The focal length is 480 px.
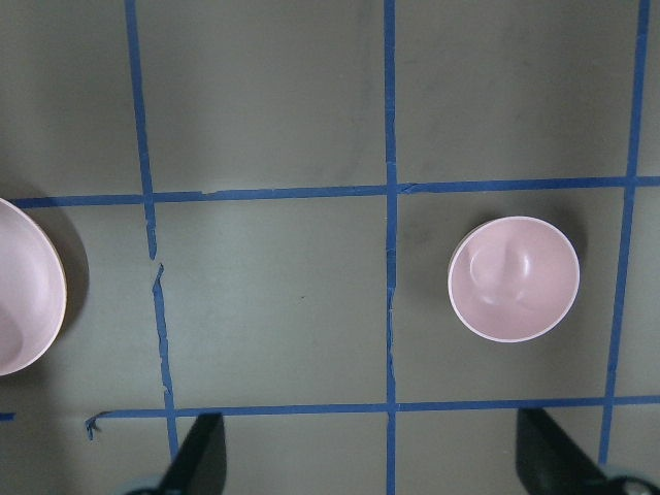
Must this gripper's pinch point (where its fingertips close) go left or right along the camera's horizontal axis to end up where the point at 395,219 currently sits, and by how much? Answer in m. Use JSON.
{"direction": "right", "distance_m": 0.052}

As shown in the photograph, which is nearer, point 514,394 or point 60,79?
point 60,79

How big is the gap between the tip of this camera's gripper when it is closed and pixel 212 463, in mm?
53

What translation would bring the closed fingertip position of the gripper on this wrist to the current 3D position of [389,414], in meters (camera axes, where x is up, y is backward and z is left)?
(-0.124, -0.366, -0.051)

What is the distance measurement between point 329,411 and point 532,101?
1.252ft

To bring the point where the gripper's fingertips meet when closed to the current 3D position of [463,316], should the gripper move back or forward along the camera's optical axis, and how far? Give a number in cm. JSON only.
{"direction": "forward", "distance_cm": 29.6}

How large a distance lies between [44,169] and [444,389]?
0.473m

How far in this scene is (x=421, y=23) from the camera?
446 mm

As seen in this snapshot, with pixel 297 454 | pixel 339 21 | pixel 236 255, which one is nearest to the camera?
pixel 339 21

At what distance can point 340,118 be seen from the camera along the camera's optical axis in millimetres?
464

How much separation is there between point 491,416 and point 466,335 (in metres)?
0.099

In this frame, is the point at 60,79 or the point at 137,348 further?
the point at 137,348

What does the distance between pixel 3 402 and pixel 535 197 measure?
2.010 feet

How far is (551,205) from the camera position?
1.572ft

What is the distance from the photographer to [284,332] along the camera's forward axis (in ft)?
1.668

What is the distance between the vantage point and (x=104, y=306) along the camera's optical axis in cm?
50.4

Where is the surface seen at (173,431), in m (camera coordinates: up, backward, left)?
(-0.204, -0.534, 0.176)

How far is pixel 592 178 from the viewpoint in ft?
1.550

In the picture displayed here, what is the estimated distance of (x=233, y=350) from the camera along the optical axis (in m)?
0.513

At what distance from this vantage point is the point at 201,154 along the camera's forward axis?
47.2 cm

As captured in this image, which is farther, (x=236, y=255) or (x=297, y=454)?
(x=297, y=454)

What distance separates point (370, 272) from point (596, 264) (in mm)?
232

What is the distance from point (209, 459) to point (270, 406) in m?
0.416

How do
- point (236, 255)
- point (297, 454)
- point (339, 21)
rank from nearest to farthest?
point (339, 21) < point (236, 255) < point (297, 454)

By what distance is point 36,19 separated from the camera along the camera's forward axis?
0.449 metres

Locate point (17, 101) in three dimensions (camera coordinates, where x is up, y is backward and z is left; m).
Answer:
(0.144, -0.464, 0.306)

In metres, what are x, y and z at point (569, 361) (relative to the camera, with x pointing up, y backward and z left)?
(-0.121, -0.512, -0.256)
